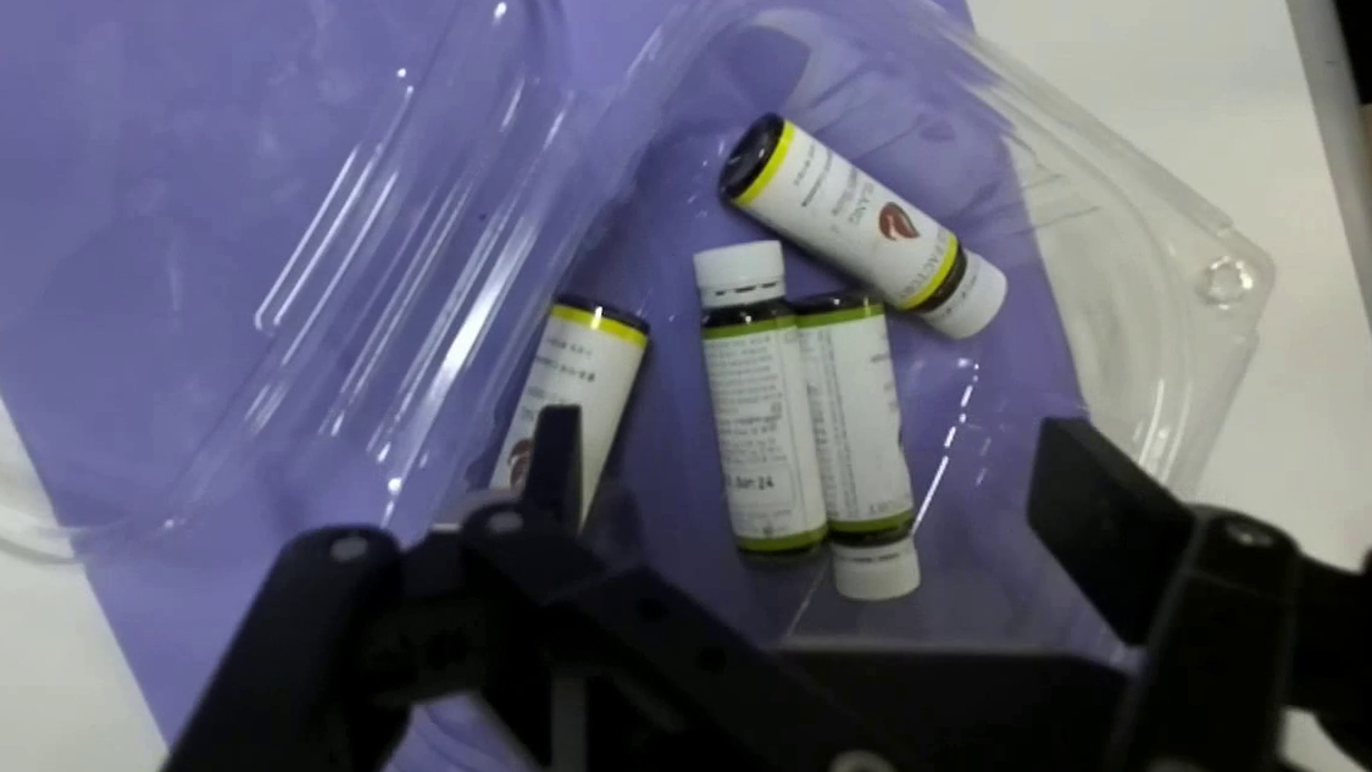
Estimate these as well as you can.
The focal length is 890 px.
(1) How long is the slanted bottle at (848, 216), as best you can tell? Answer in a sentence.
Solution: The maximum extent of the slanted bottle at (848, 216) is roughly 82 mm.
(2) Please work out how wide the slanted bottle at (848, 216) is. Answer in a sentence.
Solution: A gripper closing on the slanted bottle at (848, 216) needs an opening of about 23 mm.
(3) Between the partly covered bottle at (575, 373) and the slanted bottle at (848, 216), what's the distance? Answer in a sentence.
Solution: A string stretched from the partly covered bottle at (575, 373) to the slanted bottle at (848, 216) would measure 77 mm.
